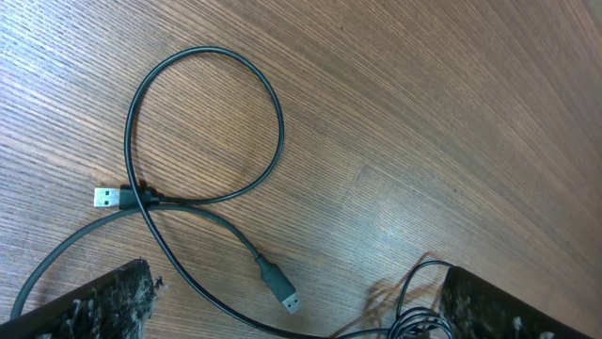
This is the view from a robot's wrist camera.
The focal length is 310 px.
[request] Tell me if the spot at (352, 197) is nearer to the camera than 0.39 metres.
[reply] yes
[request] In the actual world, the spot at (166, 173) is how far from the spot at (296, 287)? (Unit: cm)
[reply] 13.4 centimetres
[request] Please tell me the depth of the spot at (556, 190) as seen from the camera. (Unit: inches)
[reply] 14.7 inches
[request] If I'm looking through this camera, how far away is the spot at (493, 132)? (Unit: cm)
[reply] 30.8 centimetres
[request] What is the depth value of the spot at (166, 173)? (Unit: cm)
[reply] 19.1 centimetres
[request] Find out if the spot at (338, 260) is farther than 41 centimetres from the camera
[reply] no
